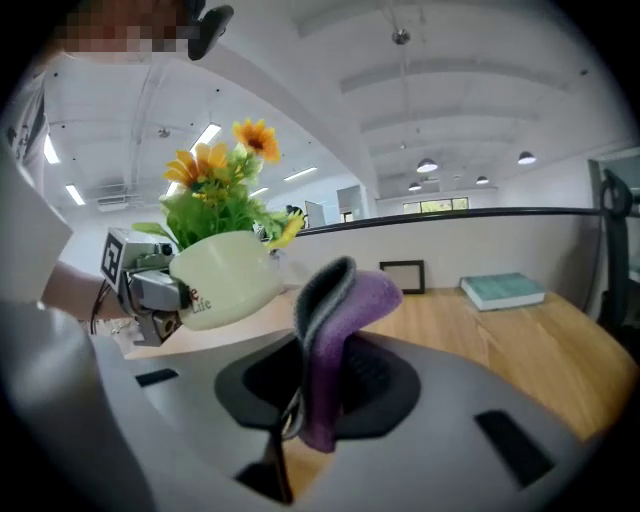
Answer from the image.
I'd like the distance from the camera to the point at x=228, y=212. 132mm.
What's the range from the camera to the limp purple cloth at x=341, y=310? 79mm.
Check whether the distance from the camera to the point at x=326, y=326 is below 40mm. Nope.
What's the z-distance of the point at x=365, y=346 from the camera? 70mm.
Between the point at x=375, y=311 and the point at x=432, y=139, which is further from where the shot was taken? The point at x=432, y=139.
Camera distance of the point at x=236, y=346? 67mm.
